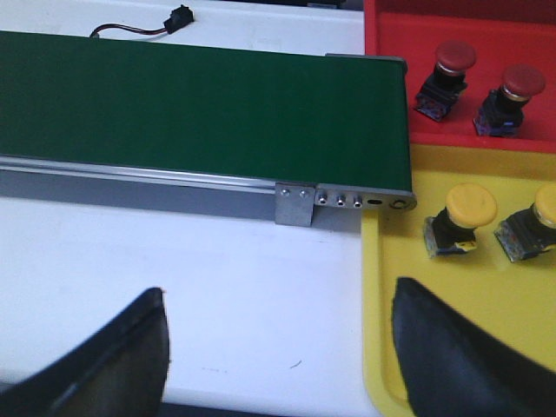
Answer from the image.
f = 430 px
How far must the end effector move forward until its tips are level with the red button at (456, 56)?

Roughly 33.3 centimetres ahead of the tips.

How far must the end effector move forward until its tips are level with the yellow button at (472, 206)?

Roughly 20.8 centimetres ahead of the tips.

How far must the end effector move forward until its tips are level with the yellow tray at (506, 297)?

Roughly 21.7 centimetres ahead of the tips.

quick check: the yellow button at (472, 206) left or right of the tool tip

Right, judging by the image.

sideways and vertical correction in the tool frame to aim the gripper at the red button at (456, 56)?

To line the gripper up with the red button at (456, 56) in its own frame, it should move 16.6 centimetres to the right and 5.4 centimetres up.

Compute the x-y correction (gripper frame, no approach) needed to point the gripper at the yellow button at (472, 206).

Move 14.5 centimetres to the right and 5.0 centimetres down.

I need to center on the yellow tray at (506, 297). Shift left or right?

I'm going with right.

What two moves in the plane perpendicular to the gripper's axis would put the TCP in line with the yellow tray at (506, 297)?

To line the gripper up with the yellow tray at (506, 297) in its own frame, it should move 19.2 centimetres to the right and 13.6 centimetres down.

